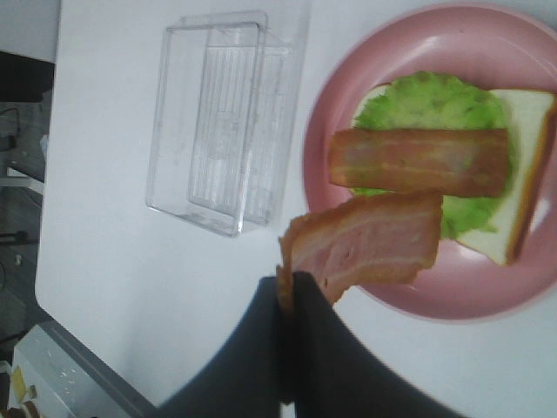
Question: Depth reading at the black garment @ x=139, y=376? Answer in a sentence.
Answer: I don't see a black garment.

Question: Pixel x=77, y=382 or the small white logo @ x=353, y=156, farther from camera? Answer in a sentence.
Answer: I can't tell, because I don't see any small white logo.

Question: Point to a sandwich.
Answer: x=418, y=161

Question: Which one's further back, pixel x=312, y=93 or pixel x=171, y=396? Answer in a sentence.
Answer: My answer is pixel x=171, y=396.

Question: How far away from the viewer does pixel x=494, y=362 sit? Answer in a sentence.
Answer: Its depth is about 11.6 in.

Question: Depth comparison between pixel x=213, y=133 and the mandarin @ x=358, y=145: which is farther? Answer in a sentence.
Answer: I don't see any mandarin in this image.

